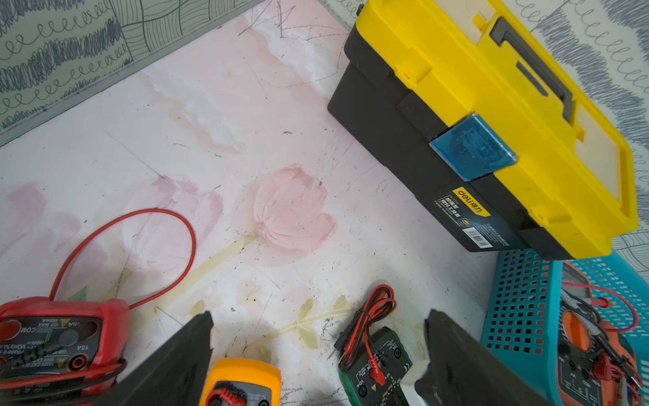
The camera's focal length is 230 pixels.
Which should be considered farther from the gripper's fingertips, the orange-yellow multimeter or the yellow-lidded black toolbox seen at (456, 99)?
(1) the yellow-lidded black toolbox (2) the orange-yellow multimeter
(1)
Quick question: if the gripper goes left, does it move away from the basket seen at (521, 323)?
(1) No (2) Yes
(2)
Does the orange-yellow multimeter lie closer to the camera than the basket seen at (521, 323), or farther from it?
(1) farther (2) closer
(2)
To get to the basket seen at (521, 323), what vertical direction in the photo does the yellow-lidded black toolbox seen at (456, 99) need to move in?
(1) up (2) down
(2)
